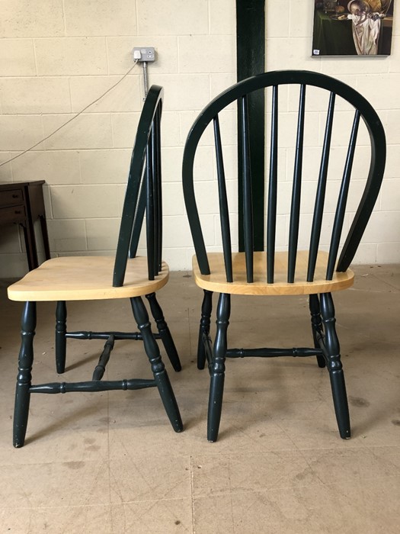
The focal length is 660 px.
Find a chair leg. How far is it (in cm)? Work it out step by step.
Location: (218, 366)
Endpoints: (212, 441), (224, 293)
Span in the image = √((224 - 212)² + (441 - 293)²) = 148 px
Actual span ≈ 37.7 cm
Depth = focal length × actual span / span in the image = 660 × 37.7 / 148 = 168.1 cm
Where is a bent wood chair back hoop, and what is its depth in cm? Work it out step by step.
Location: (297, 172)
Endpoints: (248, 282), (324, 76)
Span in the image = √((324 - 248)² + (282 - 76)²) = 220 px
Actual span ≈ 52.4 cm
Depth = focal length × actual span / span in the image = 660 × 52.4 / 220 = 157.2 cm
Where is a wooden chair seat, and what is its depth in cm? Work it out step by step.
Location: (86, 279)
Endpoints: (8, 288), (168, 275)
Span in the image = √((168 - 8)² + (288 - 275)²) = 161 px
Actual span ≈ 41.0 cm
Depth = focal length × actual span / span in the image = 660 × 41.0 / 161 = 168.1 cm
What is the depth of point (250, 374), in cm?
207.7
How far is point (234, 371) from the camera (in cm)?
210.7
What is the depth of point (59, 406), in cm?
190.1
